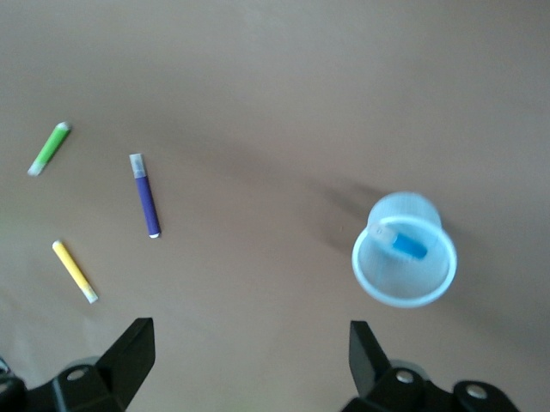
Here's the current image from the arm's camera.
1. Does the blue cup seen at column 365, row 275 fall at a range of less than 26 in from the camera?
yes
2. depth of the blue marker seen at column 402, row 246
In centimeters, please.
Approximately 32.0 cm.
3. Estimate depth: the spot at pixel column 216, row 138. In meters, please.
Approximately 0.443 m.
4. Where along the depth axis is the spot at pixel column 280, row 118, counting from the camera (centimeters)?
About 40.4 cm from the camera.
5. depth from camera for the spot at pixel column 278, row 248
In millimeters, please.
About 457 mm from the camera.
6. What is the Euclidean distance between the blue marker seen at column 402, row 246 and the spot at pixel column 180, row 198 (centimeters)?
Approximately 31.9 cm.
